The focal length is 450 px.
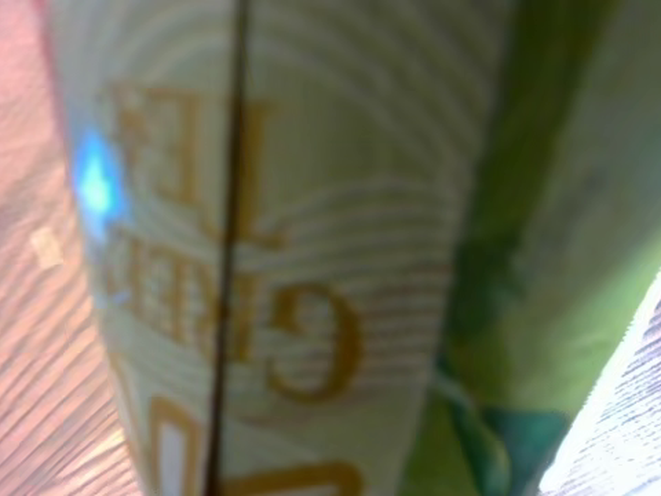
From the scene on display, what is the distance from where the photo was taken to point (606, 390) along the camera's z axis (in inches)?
7.58

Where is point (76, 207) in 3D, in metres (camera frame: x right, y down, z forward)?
(-0.114, -0.018, 0.198)

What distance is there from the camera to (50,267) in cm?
20.9

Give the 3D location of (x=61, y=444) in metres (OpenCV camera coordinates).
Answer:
(-0.146, 0.107, 0.239)

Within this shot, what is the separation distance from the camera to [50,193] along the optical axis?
0.652 ft

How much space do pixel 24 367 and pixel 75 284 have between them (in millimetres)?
60

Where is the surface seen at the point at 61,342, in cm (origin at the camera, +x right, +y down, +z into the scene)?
(-13.5, 4.7, 22.0)

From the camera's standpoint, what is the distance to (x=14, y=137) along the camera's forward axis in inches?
7.62

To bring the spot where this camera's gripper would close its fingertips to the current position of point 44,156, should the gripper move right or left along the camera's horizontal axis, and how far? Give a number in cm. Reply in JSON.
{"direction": "left", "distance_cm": 12.5}

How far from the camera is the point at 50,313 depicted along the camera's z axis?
21.6cm

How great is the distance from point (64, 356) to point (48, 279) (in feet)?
0.136

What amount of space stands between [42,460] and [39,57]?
21.1 centimetres

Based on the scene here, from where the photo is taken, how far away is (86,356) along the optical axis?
0.221m

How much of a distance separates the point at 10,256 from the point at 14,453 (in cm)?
11.8

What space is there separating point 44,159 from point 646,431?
0.952 feet

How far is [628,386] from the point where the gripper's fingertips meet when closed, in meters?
0.162

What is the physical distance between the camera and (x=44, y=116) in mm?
189

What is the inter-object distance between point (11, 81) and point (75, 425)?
0.562 ft

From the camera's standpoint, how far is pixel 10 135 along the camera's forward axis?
0.194m

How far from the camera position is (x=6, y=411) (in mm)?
237
